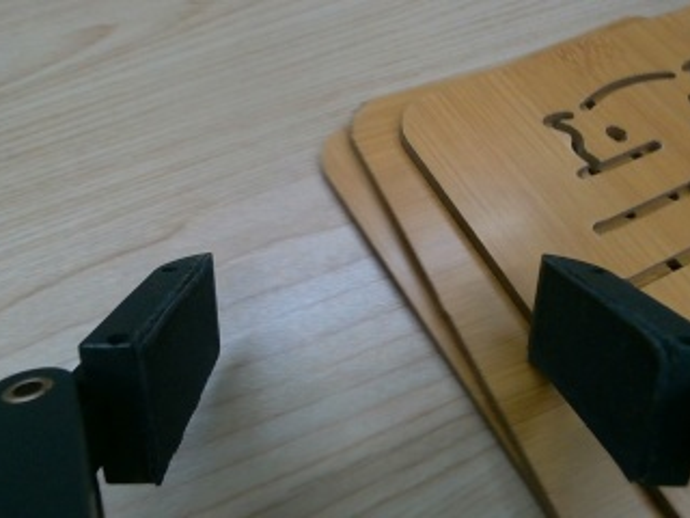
[request] Where in the image can you see any boards?
[reply] (563, 162)
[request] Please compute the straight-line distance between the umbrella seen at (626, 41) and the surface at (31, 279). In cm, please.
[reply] This photo doesn't show any umbrella.
[request] ok so the surface at (348, 72) and the surface at (494, 411), which one is further away from the camera in this shot
[reply] the surface at (348, 72)
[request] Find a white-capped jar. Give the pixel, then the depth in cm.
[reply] I can't find the white-capped jar in this picture.
